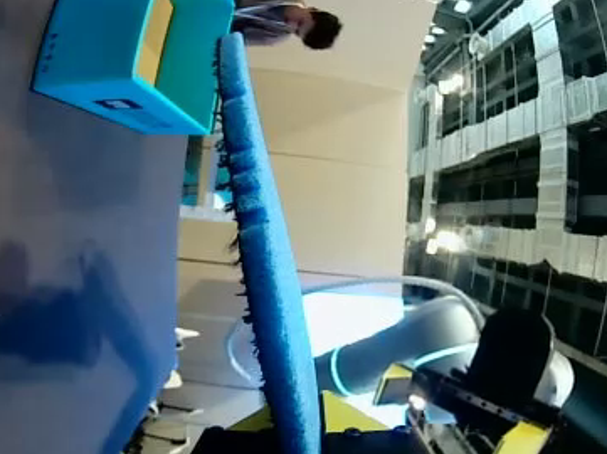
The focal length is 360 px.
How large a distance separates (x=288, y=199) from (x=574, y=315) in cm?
374.9

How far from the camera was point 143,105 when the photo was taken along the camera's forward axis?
1.344 ft

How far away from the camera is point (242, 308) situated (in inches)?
87.18

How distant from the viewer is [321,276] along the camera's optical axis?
2382mm

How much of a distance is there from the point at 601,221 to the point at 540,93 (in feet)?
6.083

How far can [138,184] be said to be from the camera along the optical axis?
66.4cm

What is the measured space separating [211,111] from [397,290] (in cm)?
198.8

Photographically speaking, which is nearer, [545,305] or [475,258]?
[545,305]

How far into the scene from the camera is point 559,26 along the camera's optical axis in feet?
10.515

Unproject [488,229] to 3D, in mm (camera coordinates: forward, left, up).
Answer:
(4956, -2835, 4)

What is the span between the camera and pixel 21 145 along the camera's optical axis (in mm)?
298

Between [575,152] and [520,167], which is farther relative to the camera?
[520,167]

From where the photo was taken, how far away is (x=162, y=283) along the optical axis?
864mm

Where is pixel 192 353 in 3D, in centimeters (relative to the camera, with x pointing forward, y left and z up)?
(209.1, 71.5, -79.8)

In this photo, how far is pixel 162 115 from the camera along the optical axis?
0.476 meters

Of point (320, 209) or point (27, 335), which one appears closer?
point (27, 335)

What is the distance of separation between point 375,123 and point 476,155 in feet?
11.189

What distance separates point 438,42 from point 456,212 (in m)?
3.119

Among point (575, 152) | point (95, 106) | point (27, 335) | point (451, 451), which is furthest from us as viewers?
point (451, 451)

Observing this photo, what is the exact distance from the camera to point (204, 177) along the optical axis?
170.7 centimetres

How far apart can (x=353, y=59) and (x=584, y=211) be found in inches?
128.05

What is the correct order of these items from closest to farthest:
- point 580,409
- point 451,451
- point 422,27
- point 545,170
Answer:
1. point 422,27
2. point 580,409
3. point 545,170
4. point 451,451

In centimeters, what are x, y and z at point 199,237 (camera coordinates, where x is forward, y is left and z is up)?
(229.5, 69.2, -6.6)
